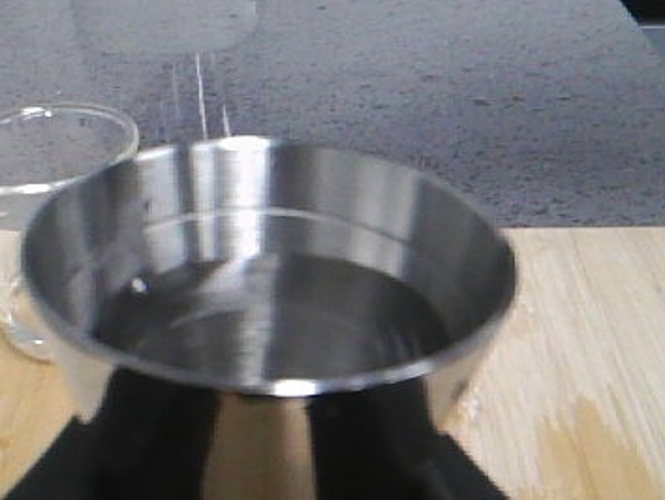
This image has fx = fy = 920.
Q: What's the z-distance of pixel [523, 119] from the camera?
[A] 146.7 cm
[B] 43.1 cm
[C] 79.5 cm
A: B
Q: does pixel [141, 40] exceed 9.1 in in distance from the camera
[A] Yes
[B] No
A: A
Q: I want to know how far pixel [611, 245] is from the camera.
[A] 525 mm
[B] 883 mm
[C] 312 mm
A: C
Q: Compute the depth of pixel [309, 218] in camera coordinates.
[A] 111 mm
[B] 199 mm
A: A
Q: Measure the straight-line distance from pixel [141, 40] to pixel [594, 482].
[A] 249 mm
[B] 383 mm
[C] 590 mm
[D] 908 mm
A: B
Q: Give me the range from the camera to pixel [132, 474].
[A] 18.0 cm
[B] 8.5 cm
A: B
